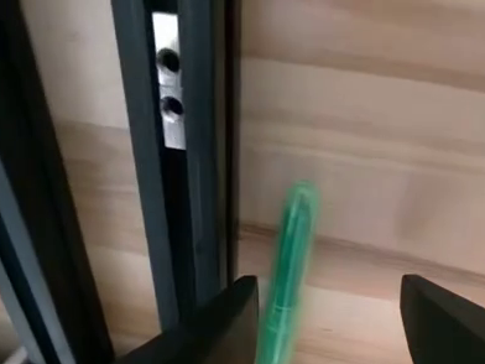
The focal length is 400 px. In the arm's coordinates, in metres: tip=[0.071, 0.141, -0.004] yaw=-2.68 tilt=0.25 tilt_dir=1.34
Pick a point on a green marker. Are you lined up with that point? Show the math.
Green marker: pixel (282, 287)
Going straight down, the gripper lands at: (338, 258)
Gap right in the image ≈ -0.016 m
Gap up in the image ≈ -0.007 m
Image right, in the arm's axes = (cos(yaw), sin(yaw)) = (cos(-2.68), sin(-2.68)) = (-0.895, -0.445)
Image up, in the arm's axes = (-sin(yaw), cos(yaw)) = (0.445, -0.895)
Move = gap right × image right + gap up × image up = -0.016 × (-0.895, -0.445) + (-0.007) × (0.445, -0.895) = (0.011, 0.013) m
Target = tip + move = (0.071, 0.141) + (0.011, 0.013) = (0.082, 0.154) m
Length of the move = √(0.011² + 0.013²) = 0.017 m
Lined up (within 0.02 m)? 0.017 < 0.02, so yes
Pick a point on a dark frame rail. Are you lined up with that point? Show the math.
Dark frame rail: pixel (187, 174)
Going straight down, the gripper lands at: (338, 258)
Gap right in the image ≈ -0.037 m
Gap up in the image ≈ 0.033 m
Image right, in the arm's axes = (cos(yaw), sin(yaw)) = (cos(-2.68), sin(-2.68)) = (-0.895, -0.445)
Image up, in the arm's axes = (-sin(yaw), cos(yaw)) = (0.445, -0.895)
Move = gap right × image right + gap up × image up = -0.037 × (-0.895, -0.445) + 0.033 × (0.445, -0.895) = (0.048, -0.013) m
Target = tip + move = (0.071, 0.141) + (0.048, -0.013) = (0.119, 0.128) m
Length of the move = √(0.048² + (-0.013)²) = 0.050 m
Lined up (within 0.02 m)? 0.050 ≥ 0.02, so no
